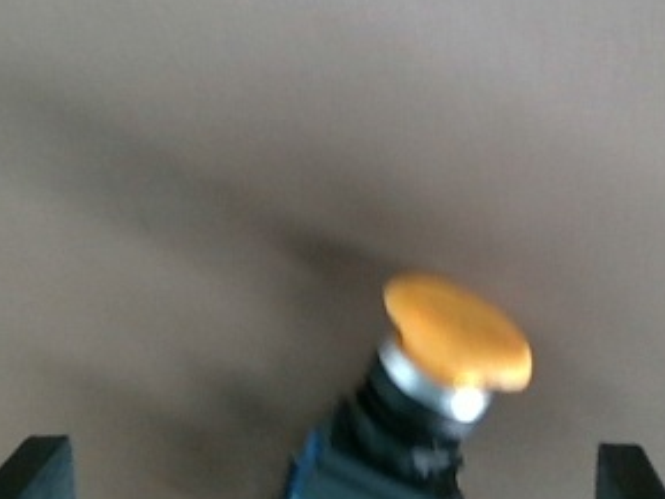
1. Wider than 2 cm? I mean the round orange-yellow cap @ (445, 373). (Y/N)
Y.
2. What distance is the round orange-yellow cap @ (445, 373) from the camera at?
20.6 cm.
